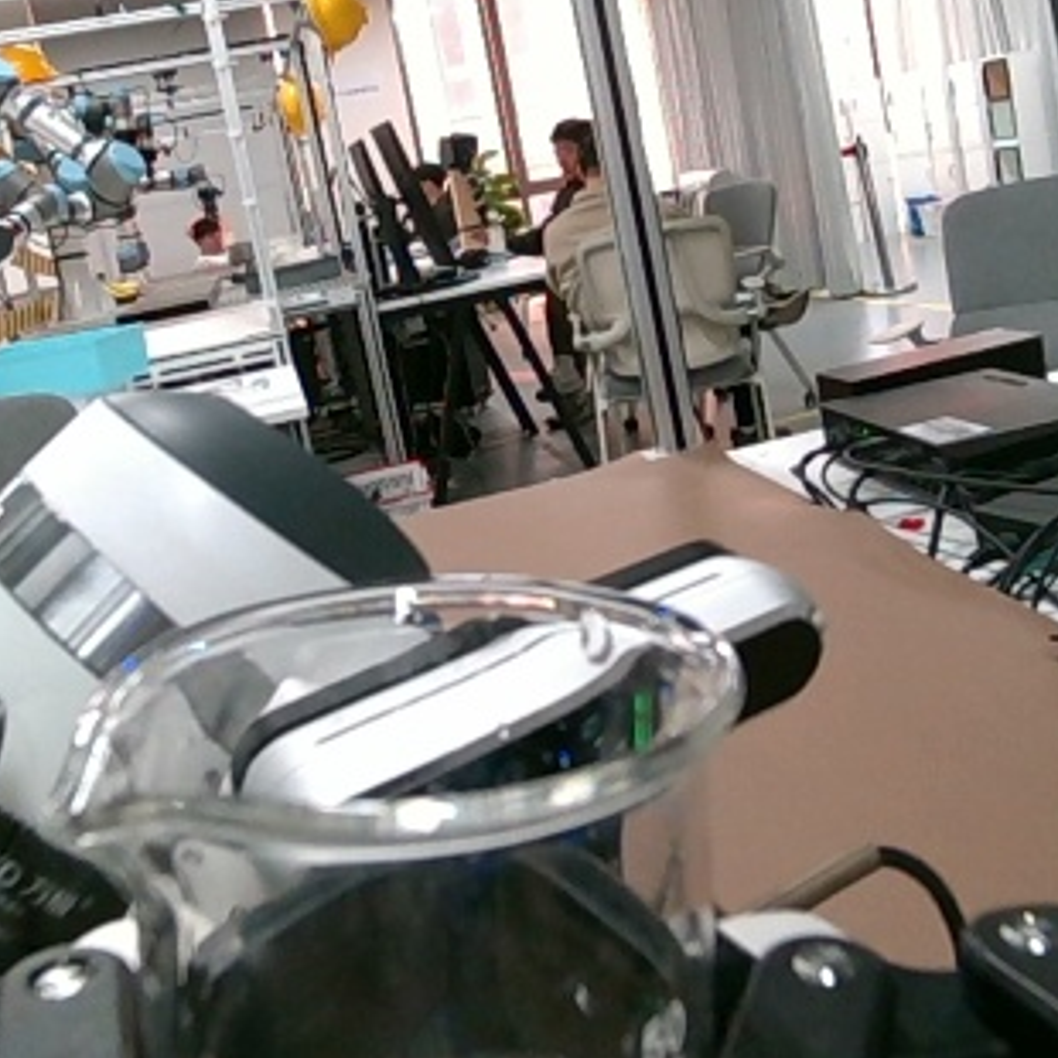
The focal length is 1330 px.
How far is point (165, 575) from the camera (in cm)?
27.1
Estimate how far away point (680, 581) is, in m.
0.263
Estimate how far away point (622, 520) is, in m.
1.166
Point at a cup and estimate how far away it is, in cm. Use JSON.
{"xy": [397, 817], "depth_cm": 9.8}
